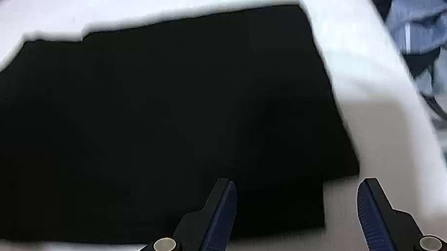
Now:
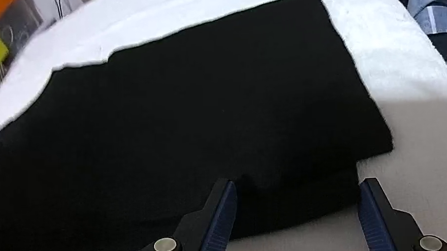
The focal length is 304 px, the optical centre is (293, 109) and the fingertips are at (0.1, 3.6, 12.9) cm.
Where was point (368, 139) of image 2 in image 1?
[335, 161]
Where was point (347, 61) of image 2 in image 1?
[325, 79]
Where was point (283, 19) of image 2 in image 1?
[267, 26]
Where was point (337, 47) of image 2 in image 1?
[317, 63]
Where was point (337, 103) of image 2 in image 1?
[312, 119]
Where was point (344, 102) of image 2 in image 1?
[319, 118]
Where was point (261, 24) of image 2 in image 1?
[245, 28]
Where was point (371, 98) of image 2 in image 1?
[342, 116]
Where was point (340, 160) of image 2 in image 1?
[309, 181]
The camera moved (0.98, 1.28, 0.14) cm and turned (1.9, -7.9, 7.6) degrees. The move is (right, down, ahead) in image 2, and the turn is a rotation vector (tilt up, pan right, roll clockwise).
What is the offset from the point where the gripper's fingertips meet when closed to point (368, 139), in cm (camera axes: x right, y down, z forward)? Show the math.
Match in image 1: (335, 161)
Lens distortion: small
Corrected for the turn = (335, 161) rotated by (-1.9, 7.9, -7.6) degrees = (387, 164)
Disparity in y = 164 - 139 = 25 px
Pixels from centre = 164 - 109 = 55 px
Depth = (focal length * move down - pixels from centre * move ahead) / disparity = (304 * 1.28 - 55 * 0.14) / 25 = (389.12 - 7.7) / 25 = 381.42 / 25 = 15.3 cm
Right of the camera = (x - centre x) * depth / focal length = (368 - 293) * 15.3 / 304 = 3.8 cm
Down from the camera = (y - centre y) * depth / focal length = (139 - 109) * 15.3 / 304 = 1.5 cm
Offset = (right, down, depth) - fingertips = (3.8, 1.5, 15.3) - (0.1, 3.6, 12.9) = (3.7, -2.1, 2.4) cm
Between the fingers? no
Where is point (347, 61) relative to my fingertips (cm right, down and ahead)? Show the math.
Match in image 1: (325, 79)
Lens distortion: small
Corrected for the turn = (325, 79) rotated by (-1.9, 7.9, -7.6) degrees = (364, 82)
Disparity in y = 82 - 61 = 21 px
Pixels from centre = 82 - 109 = -27 px
Depth = (focal length * move down - pixels from centre * move ahead) / disparity = (304 * 1.28 - (-27) * 0.14) / 21 = (389.12 - (-3.78)) / 21 = 392.9 / 21 = 18.7 cm
Right of the camera = (x - centre x) * depth / focal length = (347 - 293) * 18.7 / 304 = 3.3 cm
Down from the camera = (y - centre y) * depth / focal length = (61 - 109) * 18.7 / 304 = -3.0 cm
Offset = (right, down, depth) - fingertips = (3.3, -3.0, 18.7) - (0.1, 3.6, 12.9) = (3.2, -6.6, 5.8) cm
Between the fingers? no
